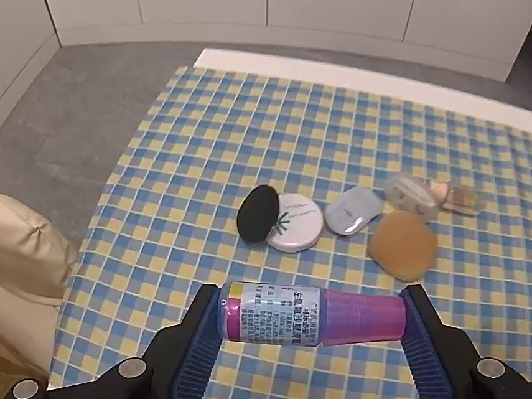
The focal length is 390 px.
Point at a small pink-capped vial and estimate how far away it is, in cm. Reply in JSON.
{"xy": [456, 196], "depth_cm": 38.9}
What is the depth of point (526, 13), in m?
1.144
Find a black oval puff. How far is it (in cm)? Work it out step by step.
Location: (257, 213)
Edge pixels: (241, 238), (275, 190)
Size in the image = sqrt((275 - 241)**2 + (238 - 190)**2) = 59 px
Physical size ~ 5.4 cm
Depth = focal length * physical size / size in the image = 390 * 5.4 / 59 = 35.7 cm
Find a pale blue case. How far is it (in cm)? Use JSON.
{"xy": [354, 209], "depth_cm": 36.7}
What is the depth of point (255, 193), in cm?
34.7
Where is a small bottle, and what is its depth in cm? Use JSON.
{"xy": [306, 314], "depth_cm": 10.5}
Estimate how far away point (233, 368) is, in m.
0.285
